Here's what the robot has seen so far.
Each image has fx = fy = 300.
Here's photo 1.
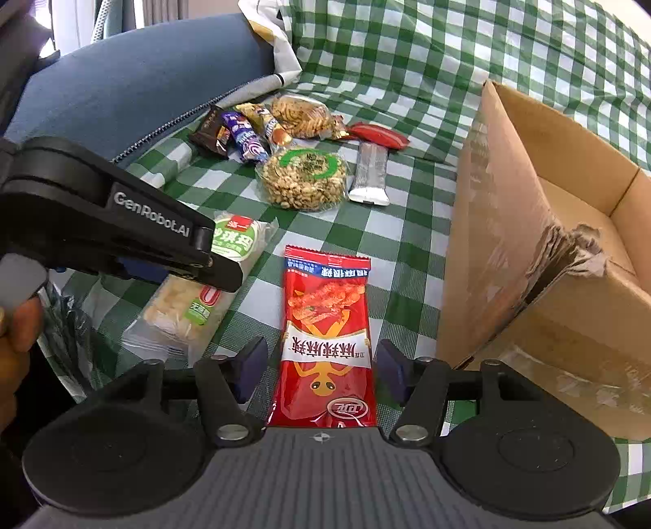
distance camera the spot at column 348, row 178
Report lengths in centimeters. approx. 32.2 cm
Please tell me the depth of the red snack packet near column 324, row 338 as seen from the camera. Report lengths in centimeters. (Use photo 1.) approx. 16.3 cm
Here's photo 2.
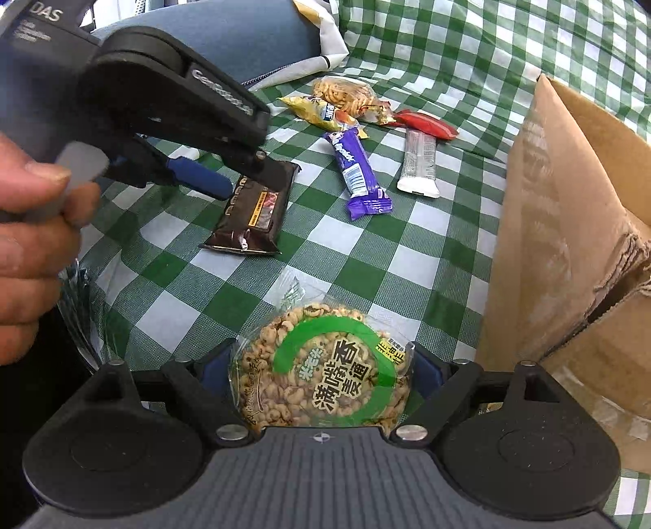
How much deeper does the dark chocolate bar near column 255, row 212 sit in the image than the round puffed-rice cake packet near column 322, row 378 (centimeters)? approx. 10.4 cm
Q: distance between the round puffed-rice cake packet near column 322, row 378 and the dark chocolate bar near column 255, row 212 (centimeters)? approx. 14.0 cm
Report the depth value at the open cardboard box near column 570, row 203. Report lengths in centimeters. approx. 10.0 cm
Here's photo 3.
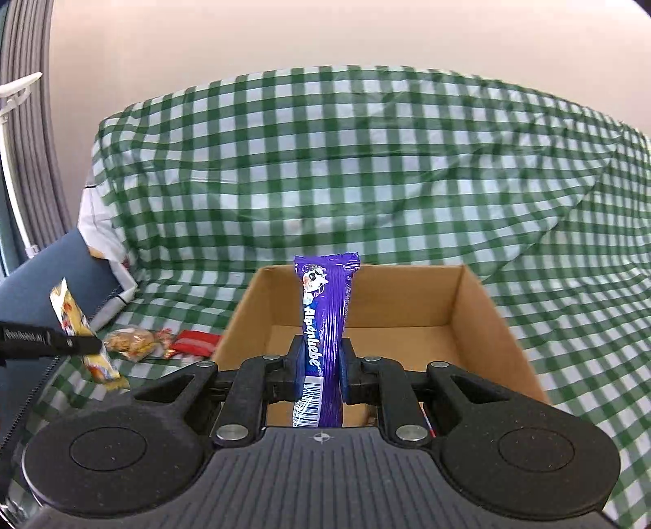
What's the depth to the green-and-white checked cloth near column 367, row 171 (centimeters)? approx. 57.9 cm
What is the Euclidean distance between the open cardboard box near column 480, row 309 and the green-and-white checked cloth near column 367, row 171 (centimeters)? approx. 36.8 cm
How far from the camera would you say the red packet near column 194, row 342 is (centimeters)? approx. 43.6 cm
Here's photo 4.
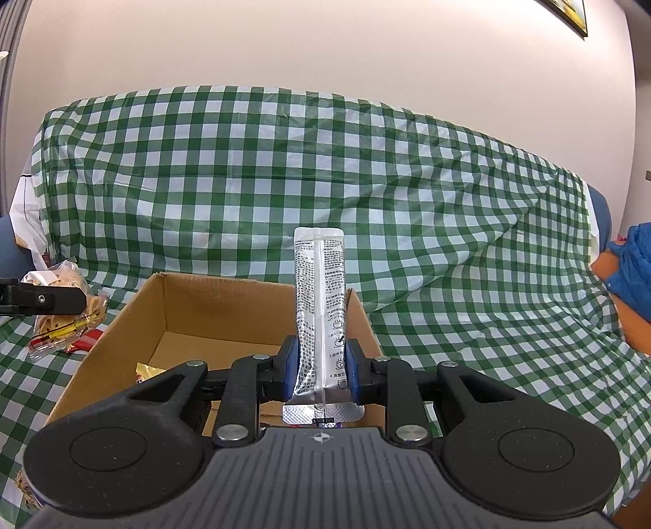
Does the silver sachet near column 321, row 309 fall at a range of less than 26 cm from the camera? yep
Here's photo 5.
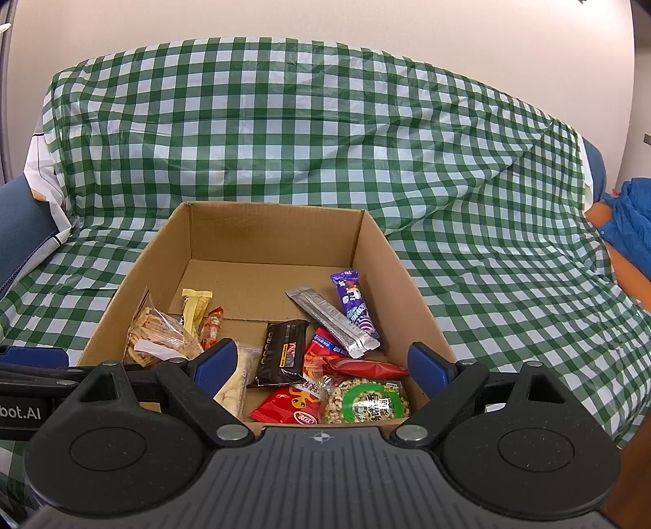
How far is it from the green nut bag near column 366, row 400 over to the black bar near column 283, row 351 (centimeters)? approx. 10.1 cm
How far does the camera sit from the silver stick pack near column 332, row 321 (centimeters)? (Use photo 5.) approx. 36.1 cm
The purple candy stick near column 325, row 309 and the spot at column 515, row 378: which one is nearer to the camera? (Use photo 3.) the purple candy stick near column 325, row 309
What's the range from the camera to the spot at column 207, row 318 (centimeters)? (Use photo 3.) approx. 50.3 cm
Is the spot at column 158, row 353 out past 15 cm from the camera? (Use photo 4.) yep
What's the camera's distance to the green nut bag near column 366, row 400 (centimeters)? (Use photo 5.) approx. 25.1 cm
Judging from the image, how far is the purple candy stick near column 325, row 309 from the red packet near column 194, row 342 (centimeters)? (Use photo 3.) approx. 37.9 cm
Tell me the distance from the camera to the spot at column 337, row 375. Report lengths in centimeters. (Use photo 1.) approx. 14.8 cm
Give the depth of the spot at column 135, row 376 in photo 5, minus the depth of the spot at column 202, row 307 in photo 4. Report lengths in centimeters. -32.7 cm
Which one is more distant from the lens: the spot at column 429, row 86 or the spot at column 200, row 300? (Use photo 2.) the spot at column 429, row 86
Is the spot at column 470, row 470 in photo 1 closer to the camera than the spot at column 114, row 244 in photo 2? yep
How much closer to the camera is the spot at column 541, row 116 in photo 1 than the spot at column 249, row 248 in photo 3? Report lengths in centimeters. 32.9 cm
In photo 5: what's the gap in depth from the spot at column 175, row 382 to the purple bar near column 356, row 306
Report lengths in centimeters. approx. 29.8 cm
